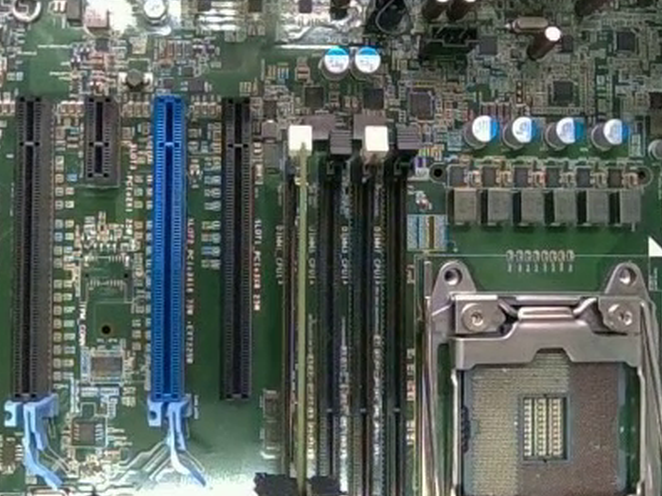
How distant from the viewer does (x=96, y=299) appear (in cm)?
19.5

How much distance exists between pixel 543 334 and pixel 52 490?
157 millimetres

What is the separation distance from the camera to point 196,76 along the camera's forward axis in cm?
20.2

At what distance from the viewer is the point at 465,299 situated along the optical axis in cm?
20.8

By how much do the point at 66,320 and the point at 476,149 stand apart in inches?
5.42

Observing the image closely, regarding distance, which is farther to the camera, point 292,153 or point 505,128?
point 505,128

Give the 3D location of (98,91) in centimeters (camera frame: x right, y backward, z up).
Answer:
(-7.2, -19.8, 4.9)

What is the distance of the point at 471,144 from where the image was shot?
8.36 inches

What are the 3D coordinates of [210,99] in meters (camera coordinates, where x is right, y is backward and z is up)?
(-0.038, -0.202, 0.046)

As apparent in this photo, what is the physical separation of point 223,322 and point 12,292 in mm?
65

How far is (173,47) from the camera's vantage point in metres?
0.20

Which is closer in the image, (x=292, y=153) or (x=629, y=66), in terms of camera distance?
(x=292, y=153)

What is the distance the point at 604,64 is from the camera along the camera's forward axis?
219mm

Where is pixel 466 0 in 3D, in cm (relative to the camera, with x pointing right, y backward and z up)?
(4.0, -20.1, 7.4)

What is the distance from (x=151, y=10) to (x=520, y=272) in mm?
141

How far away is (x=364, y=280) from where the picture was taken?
205 mm

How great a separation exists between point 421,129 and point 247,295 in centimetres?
7.5

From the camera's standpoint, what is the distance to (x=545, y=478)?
0.21 metres

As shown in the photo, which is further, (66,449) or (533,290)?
(533,290)

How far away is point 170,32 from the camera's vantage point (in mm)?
201

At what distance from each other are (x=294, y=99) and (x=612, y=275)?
0.376ft
